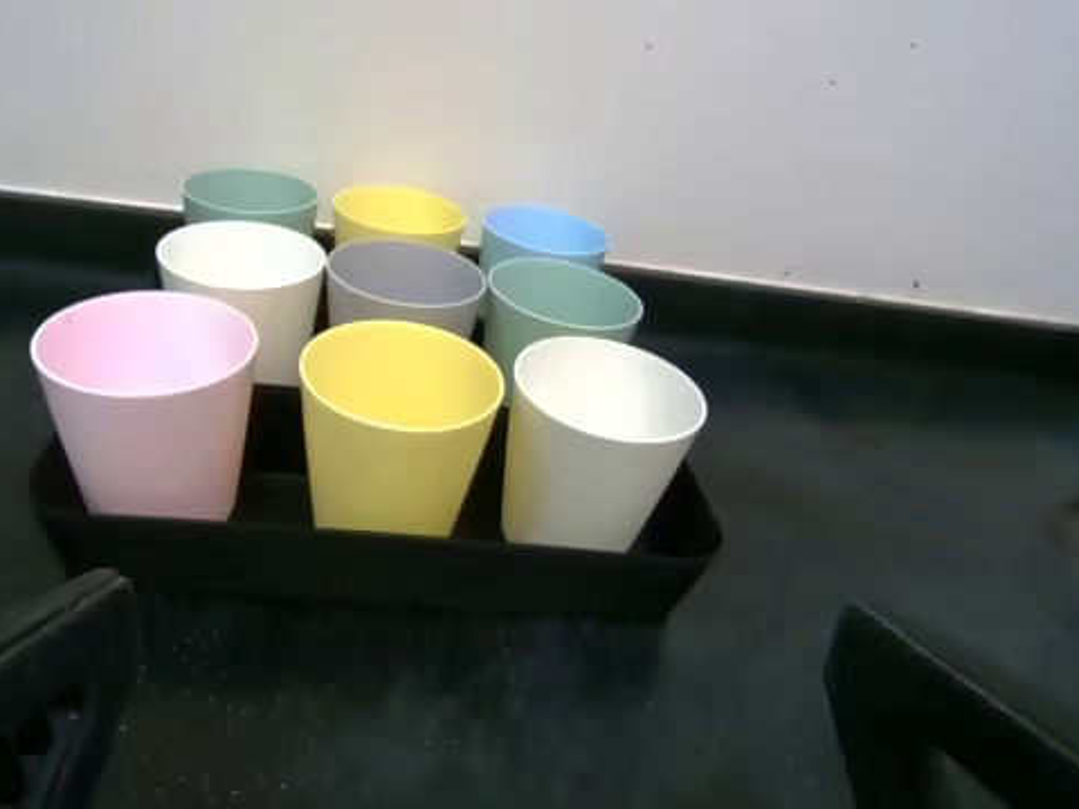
Question: Cutting a strip off one side of this photo to lose the pink cup @ (142,356) but keep the yellow cup @ (403,385), which side should I cut, left or right?
Answer: left

Question: If I'm facing the camera, should I look to my left or right of the pink cup @ (142,356) to find the white cup @ (608,405)?
Answer: left

